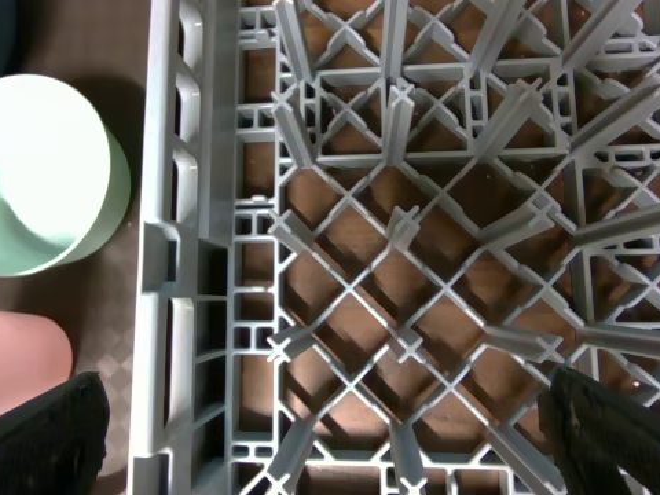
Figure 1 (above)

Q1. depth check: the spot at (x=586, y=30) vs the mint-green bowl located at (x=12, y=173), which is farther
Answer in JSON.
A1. {"estimate": "mint-green bowl located at (x=12, y=173)"}

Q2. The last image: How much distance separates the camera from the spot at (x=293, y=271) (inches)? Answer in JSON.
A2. {"estimate_in": 10.9}

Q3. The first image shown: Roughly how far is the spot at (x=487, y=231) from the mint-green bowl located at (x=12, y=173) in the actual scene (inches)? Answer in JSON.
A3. {"estimate_in": 12.0}

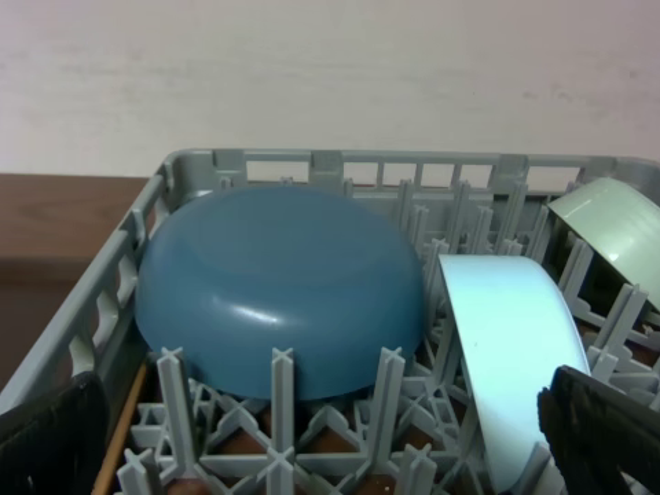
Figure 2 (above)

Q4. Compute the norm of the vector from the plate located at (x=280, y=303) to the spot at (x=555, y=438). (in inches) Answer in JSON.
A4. {"estimate_in": 6.3}

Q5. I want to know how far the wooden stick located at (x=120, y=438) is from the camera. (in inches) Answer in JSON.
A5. {"estimate_in": 9.7}

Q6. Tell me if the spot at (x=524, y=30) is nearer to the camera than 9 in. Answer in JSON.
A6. {"estimate": false}

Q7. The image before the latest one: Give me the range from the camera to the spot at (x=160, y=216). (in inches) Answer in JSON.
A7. {"estimate_in": 7.3}

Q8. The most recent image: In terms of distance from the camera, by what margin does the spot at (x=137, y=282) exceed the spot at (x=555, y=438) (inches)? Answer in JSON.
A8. {"estimate_in": 7.3}

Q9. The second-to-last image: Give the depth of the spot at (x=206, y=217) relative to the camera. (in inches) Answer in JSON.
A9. {"estimate_in": 9.0}

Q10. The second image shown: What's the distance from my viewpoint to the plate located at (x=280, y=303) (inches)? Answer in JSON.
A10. {"estimate_in": 9.2}

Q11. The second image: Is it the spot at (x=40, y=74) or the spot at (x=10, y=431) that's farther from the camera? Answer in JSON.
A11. {"estimate": "spot at (x=40, y=74)"}

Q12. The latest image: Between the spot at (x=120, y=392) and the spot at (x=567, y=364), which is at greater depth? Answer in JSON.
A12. {"estimate": "spot at (x=120, y=392)"}

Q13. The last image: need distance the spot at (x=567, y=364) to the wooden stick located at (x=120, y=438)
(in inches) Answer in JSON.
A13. {"estimate_in": 9.1}

